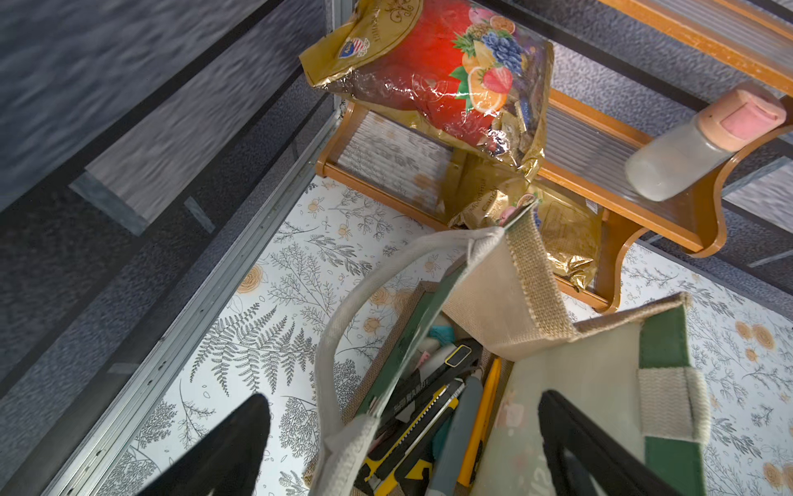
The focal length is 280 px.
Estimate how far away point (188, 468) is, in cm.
6.3
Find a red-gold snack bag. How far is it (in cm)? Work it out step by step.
Location: (436, 63)
Opposite edges: (347, 24), (545, 110)
Size in the image = √((545 - 347)² + (110 - 24)²) = 216 px
Actual size ≈ 22.0 cm
Depth = focal length · actual size / size in the image = 280 · 22.0 / 216 = 28.5 cm
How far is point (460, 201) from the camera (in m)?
0.411
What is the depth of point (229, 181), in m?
0.354
